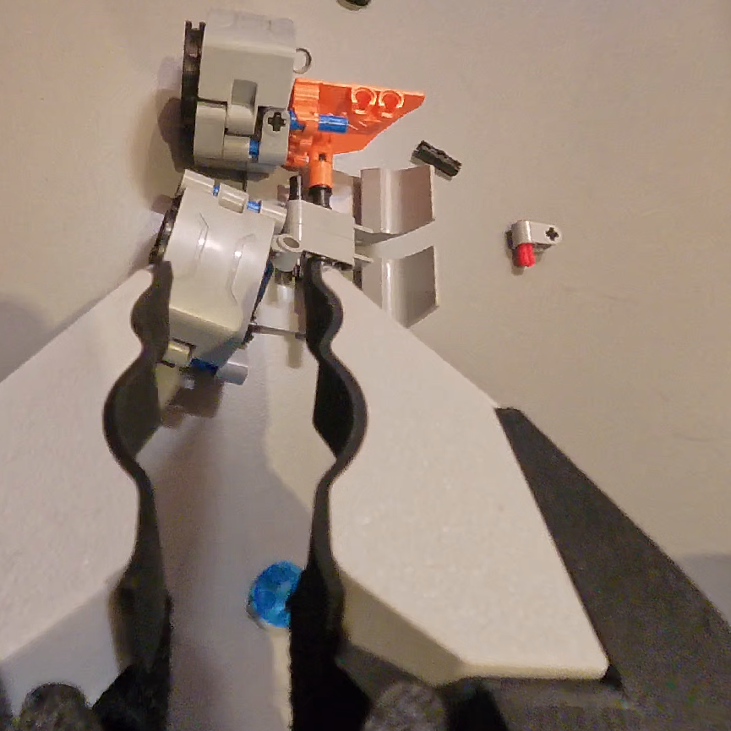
The distance between the camera and the surface at <424, 12> comes out to 25.7 centimeters.
Weighing the surface at <259, 482> against the surface at <504, 563> for camera distance, the nearer is the surface at <504, 563>.
Seen from the camera, the surface at <44, 223> lies at a depth of 17.3 centimeters.
Along the camera's viewing axis, the surface at <395, 307> is 20.2 centimeters out.
